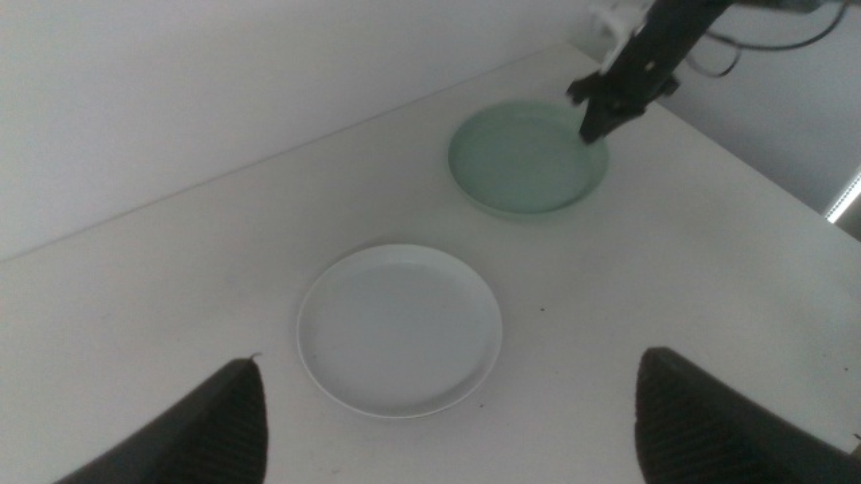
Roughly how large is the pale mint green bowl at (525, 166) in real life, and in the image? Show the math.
Real size ≈ 18.8 cm
Edge pixels: (448, 157), (607, 157)
Size in the image = 607 − 448 = 159 px
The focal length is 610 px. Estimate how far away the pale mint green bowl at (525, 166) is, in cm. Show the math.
Depth = focal length × real size / size in the image = 610 × 18.8 / 159 = 72.1 cm
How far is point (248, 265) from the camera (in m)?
0.61
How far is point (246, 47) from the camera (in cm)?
60.4
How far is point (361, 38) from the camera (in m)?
0.68
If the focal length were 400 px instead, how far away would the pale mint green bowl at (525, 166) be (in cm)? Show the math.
Depth = focal length × real size / size in the image = 400 × 18.8 / 159 = 47.3 cm
